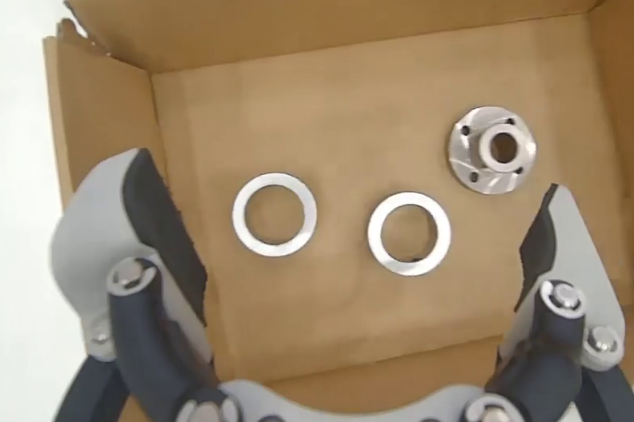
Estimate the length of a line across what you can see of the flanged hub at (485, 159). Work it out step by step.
Real size ≈ 5.5 cm
Edges: (472, 190), (508, 111)
Apparent size = √((508 - 472)² + (190 - 111)²) = 87 px
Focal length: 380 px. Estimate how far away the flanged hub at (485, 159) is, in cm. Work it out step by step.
Distance from the camera = focal length × real size / apparent size = 380 × 5.5 / 87 = 24.0 cm
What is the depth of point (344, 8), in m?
0.215
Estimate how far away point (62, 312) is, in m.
0.231
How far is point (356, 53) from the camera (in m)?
0.246
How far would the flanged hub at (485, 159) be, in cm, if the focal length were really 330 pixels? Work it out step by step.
Distance from the camera = focal length × real size / apparent size = 330 × 5.5 / 87 = 20.9 cm
